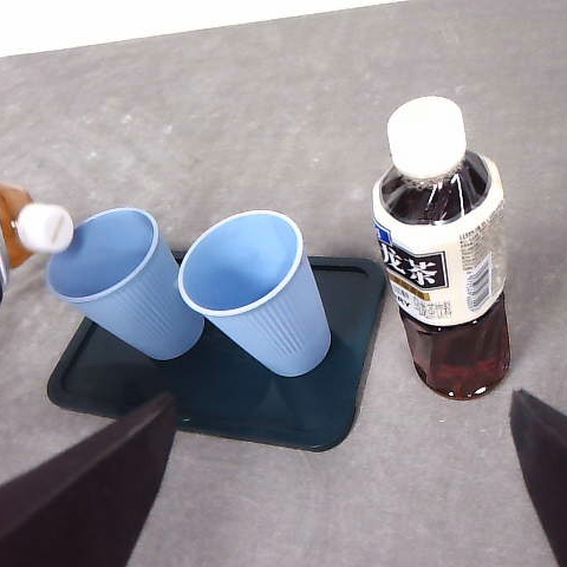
| claw alignment to the bottle near (440, 200) | 4.1 cm to the right / 2.3 cm up |
| the blue cup near (124, 262) left-right relation to gripper | Left |
| approach-axis distance from fingertips to the blue cup near (124, 262) | 28.2 cm |
| end effector tip to the tray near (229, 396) distance | 29.3 cm |
| distance camera to the bottle near (440, 200) | 22.6 cm |
